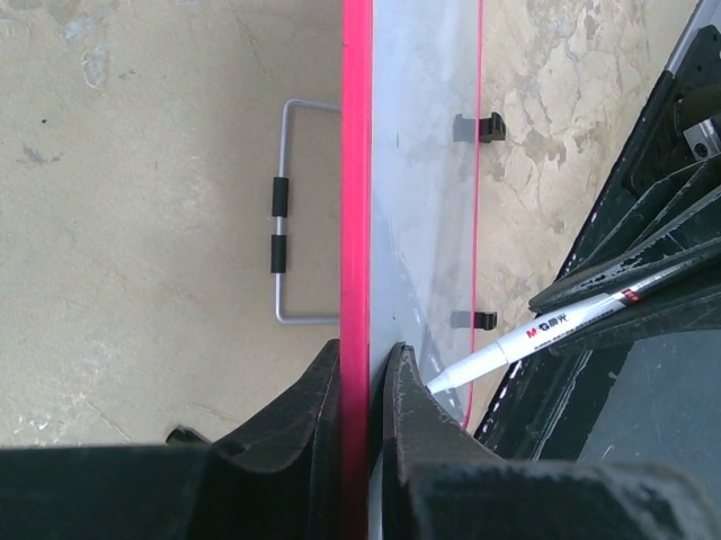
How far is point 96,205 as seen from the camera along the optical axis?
29.9cm

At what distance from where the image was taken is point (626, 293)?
153mm

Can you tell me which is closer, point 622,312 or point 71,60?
point 622,312

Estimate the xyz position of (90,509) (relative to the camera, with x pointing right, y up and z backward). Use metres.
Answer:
(-0.018, -0.016, -0.033)

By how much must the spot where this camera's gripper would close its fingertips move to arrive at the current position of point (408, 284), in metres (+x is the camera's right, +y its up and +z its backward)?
(0.013, 0.021, -0.006)

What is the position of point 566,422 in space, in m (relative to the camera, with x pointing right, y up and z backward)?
(0.190, -0.141, -0.430)

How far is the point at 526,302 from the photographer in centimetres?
41.5

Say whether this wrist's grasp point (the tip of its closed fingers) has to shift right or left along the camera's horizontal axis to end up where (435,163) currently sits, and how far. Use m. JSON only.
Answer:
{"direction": "right", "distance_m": 0.028}

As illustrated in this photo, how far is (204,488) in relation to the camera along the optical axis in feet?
0.130

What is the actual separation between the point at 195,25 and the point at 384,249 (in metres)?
0.263

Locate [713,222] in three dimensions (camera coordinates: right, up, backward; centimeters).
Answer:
(10.4, 1.4, -13.4)

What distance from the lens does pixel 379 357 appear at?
0.121 metres

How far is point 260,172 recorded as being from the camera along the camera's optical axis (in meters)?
0.329

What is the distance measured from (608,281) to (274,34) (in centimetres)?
27.4

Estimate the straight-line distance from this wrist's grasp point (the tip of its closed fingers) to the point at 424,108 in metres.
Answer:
0.087

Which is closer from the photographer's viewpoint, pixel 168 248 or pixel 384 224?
pixel 384 224

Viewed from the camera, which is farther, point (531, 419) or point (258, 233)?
point (531, 419)

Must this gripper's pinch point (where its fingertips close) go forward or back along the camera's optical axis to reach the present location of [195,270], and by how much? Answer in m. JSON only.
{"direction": "forward", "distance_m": 0.171}

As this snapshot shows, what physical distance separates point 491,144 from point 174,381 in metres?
0.298

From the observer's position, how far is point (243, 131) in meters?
0.324

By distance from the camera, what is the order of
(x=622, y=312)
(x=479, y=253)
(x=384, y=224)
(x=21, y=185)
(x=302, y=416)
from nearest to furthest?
(x=302, y=416) → (x=384, y=224) → (x=622, y=312) → (x=21, y=185) → (x=479, y=253)

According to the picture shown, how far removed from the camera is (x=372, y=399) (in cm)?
11.3

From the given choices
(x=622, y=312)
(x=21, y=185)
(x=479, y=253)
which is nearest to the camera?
(x=622, y=312)

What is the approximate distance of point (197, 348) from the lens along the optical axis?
32.3cm

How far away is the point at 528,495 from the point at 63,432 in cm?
33.8

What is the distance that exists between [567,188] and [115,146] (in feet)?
1.166

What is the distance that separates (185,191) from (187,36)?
0.097m
